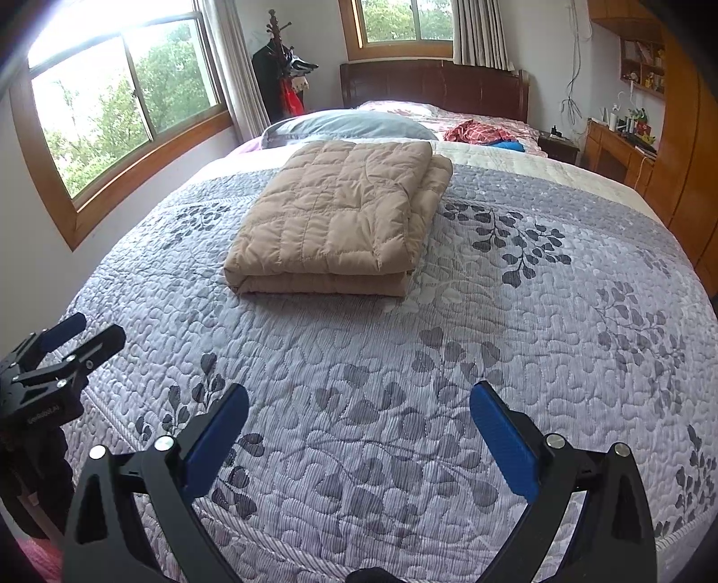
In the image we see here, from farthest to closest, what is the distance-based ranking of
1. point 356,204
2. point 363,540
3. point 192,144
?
point 192,144 → point 356,204 → point 363,540

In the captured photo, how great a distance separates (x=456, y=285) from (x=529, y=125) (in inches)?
106.41

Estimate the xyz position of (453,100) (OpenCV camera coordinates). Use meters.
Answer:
(0.862, -1.868, 1.886)

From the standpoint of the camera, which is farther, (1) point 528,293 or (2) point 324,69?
(2) point 324,69

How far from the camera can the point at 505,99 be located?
66.45 inches

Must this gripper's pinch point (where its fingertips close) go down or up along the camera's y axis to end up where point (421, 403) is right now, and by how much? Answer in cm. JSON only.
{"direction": "down", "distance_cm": 4.5}

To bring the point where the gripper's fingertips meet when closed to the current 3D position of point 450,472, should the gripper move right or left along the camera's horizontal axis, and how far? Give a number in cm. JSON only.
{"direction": "right", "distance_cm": 6.9}

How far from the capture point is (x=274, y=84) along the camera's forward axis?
169.6cm

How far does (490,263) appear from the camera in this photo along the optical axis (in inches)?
12.12

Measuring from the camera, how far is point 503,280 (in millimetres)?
288

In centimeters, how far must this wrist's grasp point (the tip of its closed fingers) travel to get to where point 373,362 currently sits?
12.1

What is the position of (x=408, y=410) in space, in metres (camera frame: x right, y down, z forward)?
(0.041, 0.087, 0.216)

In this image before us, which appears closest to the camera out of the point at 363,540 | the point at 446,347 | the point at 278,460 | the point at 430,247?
the point at 363,540

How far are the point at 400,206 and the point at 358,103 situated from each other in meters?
2.70

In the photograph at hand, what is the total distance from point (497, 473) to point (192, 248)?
54.0 cm

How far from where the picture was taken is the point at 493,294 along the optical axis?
27.9 centimetres

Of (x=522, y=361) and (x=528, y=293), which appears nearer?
(x=522, y=361)

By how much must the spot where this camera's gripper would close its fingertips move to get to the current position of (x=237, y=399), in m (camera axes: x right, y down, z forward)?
(-0.052, 0.003, -0.027)

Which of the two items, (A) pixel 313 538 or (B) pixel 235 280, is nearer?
(A) pixel 313 538

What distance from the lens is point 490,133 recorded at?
1204 mm

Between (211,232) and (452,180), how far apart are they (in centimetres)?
45.7

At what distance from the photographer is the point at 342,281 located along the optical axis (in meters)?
0.28

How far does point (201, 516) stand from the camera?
16.1 cm

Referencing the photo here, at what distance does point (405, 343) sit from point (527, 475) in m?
0.20

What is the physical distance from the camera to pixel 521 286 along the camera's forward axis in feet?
0.92

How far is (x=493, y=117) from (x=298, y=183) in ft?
8.04

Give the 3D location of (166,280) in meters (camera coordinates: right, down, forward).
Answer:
(-0.324, -0.042, 0.381)
